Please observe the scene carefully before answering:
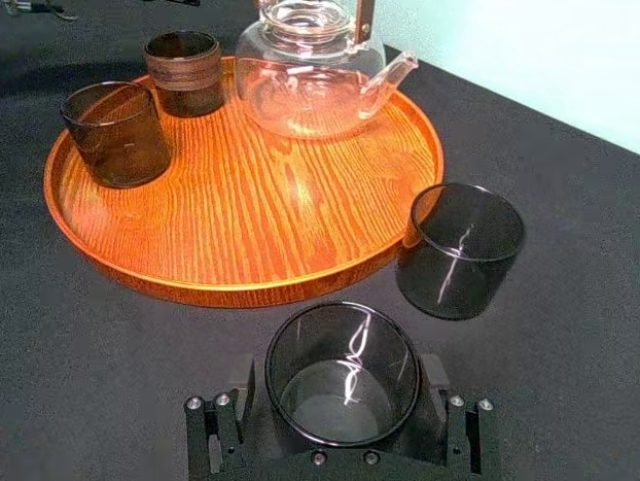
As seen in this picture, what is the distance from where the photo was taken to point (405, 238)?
0.247 m

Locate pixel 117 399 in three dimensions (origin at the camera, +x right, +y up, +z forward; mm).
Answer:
(-107, -84, 213)

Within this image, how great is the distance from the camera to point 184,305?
0.834 ft

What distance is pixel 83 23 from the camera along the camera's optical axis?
0.581 metres

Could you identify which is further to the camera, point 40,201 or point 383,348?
point 40,201

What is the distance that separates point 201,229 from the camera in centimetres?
29.7

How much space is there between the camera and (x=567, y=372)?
8.94 inches

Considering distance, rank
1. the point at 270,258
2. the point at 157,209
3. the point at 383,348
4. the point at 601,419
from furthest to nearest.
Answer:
the point at 157,209, the point at 270,258, the point at 601,419, the point at 383,348

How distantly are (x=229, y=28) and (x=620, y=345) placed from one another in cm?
58.9

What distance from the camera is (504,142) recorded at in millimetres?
388

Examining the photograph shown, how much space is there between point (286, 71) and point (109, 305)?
0.227 m

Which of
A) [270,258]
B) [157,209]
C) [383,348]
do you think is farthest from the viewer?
[157,209]

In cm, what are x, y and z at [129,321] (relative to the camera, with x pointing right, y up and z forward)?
(-11.6, -5.0, 24.5)

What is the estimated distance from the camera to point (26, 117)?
406 millimetres

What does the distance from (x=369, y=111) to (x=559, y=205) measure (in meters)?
0.176

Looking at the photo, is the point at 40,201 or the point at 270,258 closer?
the point at 270,258

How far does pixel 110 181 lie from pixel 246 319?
168mm

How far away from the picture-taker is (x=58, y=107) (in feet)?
1.377

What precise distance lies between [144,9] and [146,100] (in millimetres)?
414

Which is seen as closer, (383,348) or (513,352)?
(383,348)

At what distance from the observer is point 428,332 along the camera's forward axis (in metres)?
0.245

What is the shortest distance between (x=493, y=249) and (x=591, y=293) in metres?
0.074

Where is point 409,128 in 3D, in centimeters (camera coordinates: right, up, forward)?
(8.7, 10.9, 39.5)
